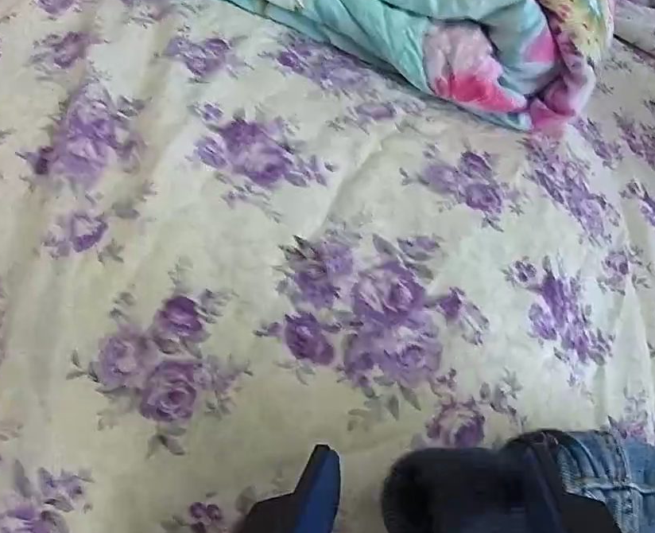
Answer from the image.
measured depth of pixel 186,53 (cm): 23.6
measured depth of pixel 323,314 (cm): 17.1
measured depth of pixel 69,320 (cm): 15.1
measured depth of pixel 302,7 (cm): 26.5
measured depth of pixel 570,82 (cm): 23.5
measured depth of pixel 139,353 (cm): 15.1
